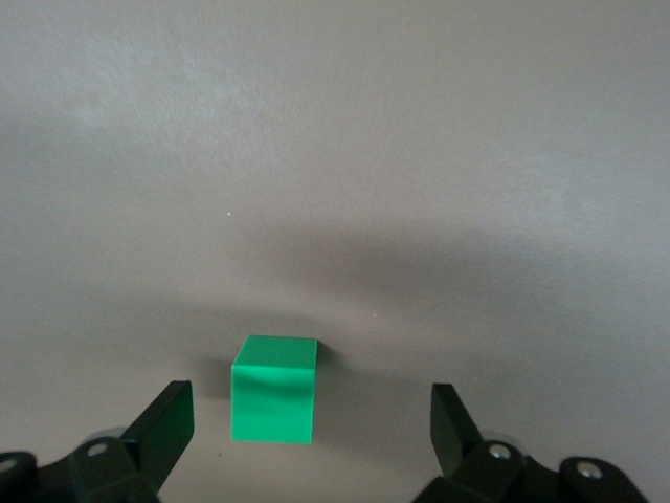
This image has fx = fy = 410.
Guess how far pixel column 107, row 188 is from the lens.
18.4 cm.
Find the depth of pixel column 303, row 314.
19.7 cm.
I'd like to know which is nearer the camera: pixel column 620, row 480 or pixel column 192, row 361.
Pixel column 620, row 480.
